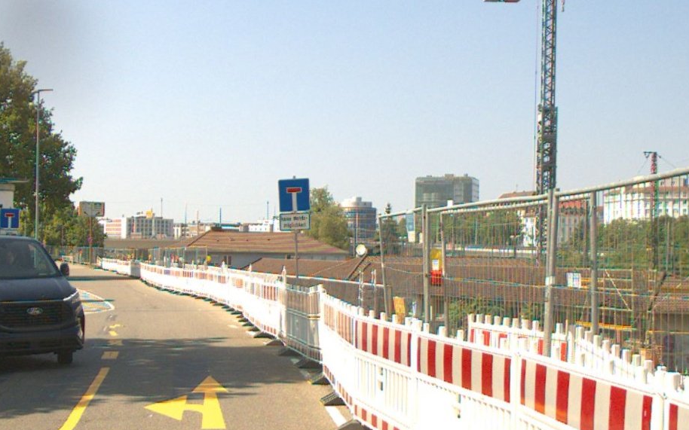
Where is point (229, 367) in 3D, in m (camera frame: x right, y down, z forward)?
(-1.67, 2.11, 17.59)

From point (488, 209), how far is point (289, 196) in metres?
13.4

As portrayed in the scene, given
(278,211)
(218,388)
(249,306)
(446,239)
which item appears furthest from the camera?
(249,306)

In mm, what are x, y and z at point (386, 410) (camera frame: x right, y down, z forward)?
(350, 1563, 10229)

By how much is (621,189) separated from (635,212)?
0.15 meters

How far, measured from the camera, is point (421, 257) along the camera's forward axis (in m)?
12.0

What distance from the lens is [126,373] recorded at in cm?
1662

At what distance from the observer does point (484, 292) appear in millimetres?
9927

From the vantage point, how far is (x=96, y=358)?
19073 millimetres

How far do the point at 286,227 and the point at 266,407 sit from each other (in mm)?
10569

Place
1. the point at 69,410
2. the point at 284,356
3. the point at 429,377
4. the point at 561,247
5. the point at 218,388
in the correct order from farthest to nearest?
1. the point at 284,356
2. the point at 218,388
3. the point at 69,410
4. the point at 429,377
5. the point at 561,247

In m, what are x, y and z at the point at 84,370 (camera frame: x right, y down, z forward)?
(-3.75, 2.13, 17.23)

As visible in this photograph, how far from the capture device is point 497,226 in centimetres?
957

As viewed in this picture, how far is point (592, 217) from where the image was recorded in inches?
299

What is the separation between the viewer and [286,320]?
2049 centimetres

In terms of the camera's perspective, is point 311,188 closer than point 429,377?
No

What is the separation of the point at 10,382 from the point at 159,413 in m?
4.14

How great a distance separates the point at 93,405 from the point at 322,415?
2691 millimetres

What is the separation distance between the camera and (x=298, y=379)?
1587cm

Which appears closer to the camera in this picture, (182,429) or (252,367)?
(182,429)

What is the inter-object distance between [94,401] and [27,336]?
4.03 metres

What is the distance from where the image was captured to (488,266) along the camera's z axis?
33.1 feet

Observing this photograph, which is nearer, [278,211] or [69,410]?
[69,410]
